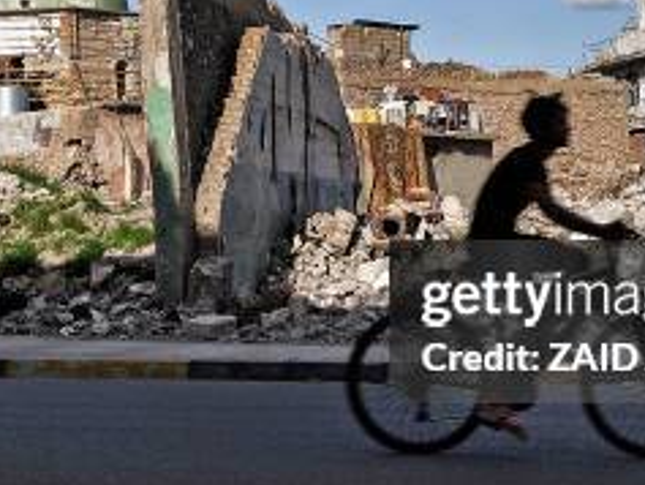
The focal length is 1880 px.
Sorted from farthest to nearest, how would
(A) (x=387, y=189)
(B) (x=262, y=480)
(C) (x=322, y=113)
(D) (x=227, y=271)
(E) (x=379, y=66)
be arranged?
(E) (x=379, y=66) > (A) (x=387, y=189) > (C) (x=322, y=113) > (D) (x=227, y=271) > (B) (x=262, y=480)

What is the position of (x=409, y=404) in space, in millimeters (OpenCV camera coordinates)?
(473, 880, 10343)

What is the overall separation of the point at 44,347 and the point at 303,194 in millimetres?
8875

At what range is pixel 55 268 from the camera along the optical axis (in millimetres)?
25794

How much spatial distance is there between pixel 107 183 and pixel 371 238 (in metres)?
8.30

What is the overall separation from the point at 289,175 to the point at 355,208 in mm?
6549

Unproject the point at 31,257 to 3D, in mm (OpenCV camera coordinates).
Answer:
(-4115, 215, 26472)

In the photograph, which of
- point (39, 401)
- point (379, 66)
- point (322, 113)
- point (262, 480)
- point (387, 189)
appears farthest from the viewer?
point (379, 66)

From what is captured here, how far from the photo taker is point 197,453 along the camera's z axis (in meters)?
10.4

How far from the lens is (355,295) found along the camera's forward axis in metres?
24.3

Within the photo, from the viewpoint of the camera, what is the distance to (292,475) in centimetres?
940

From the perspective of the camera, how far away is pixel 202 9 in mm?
24142

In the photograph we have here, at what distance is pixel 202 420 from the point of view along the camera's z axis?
12535 millimetres

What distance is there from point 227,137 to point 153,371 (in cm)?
625

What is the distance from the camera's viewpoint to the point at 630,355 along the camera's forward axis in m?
9.75

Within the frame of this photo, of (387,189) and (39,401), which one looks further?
(387,189)

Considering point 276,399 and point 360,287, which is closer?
point 276,399

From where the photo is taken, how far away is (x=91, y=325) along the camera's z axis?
22.6 m

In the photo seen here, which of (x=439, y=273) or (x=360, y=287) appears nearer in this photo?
(x=439, y=273)

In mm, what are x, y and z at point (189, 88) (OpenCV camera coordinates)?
(-1636, -1885, 22976)

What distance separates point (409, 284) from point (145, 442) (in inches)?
75.6

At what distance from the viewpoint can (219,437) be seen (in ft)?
37.3

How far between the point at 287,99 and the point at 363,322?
526 centimetres
